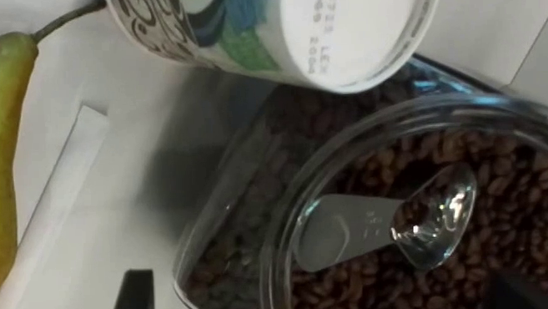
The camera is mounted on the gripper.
Depth check: is point (500, 39) in front of point (72, 294) from the camera's point of view?
Answer:
No
Taking 0.3 meters as the threshold, is point (283, 18) beyond it from the camera?
Answer:
No
As seen in the photo, which lies farther from the camera: point (95, 133) or point (218, 19)? Tell me briefly.
Answer:
When point (95, 133) and point (218, 19) are compared by camera distance, the farther is point (95, 133).
what is distance of point (500, 41) to the camera
Tell me briefly.
Answer:
Seen from the camera, point (500, 41) lies at a depth of 0.402 meters.
what depth is point (113, 225) at
Tell me briefly.
Answer:
Along the camera's viewing axis, point (113, 225) is 0.292 meters out.
how far is it point (72, 294) to point (95, 133)
Tell me briefly.
Answer:
The vector from point (72, 294) to point (95, 133) has a length of 0.085 meters.
